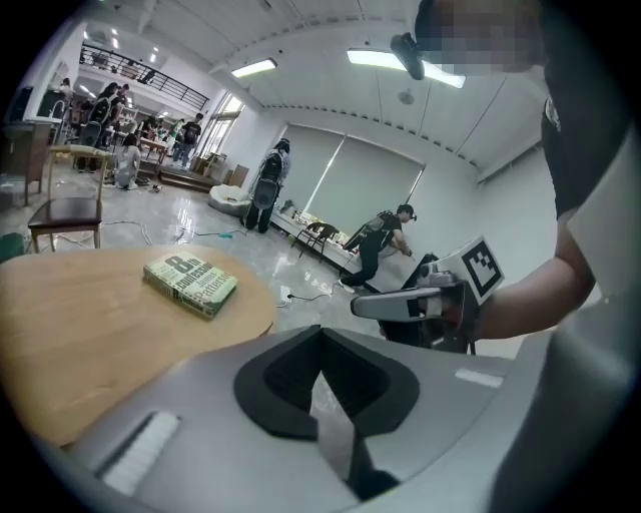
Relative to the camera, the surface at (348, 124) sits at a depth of 258.6 cm.
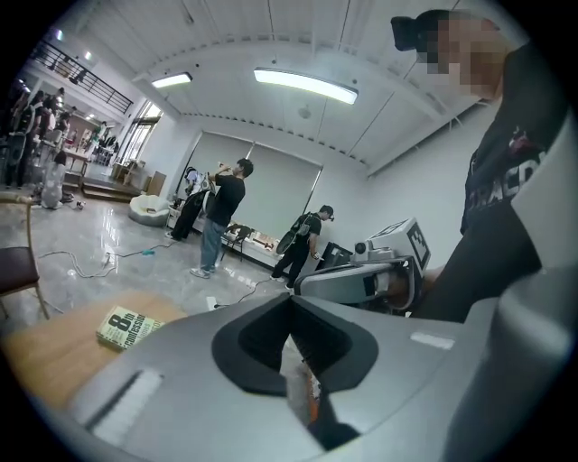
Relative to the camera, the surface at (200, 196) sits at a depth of 207.6 cm.
